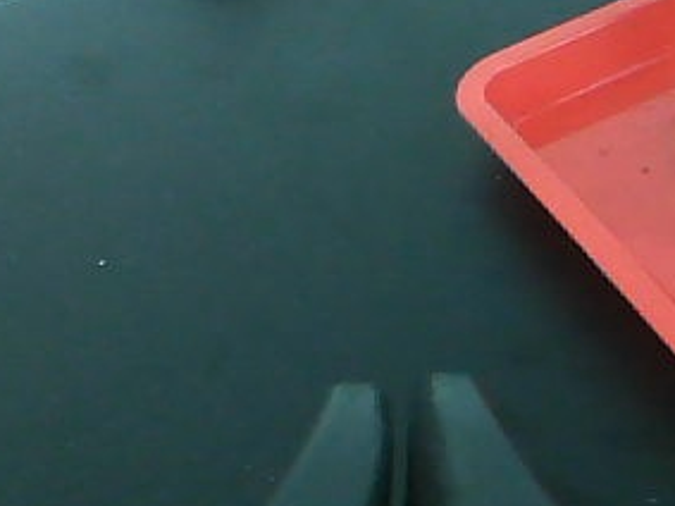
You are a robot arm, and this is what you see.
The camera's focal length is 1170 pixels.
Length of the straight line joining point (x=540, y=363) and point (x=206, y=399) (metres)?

0.140 m

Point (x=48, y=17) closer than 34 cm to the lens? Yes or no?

No

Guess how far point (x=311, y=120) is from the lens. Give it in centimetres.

64.0 cm

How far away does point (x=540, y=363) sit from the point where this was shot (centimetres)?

46.6 cm

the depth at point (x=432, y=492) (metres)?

0.097 m

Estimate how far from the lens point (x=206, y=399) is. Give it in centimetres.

50.2 cm

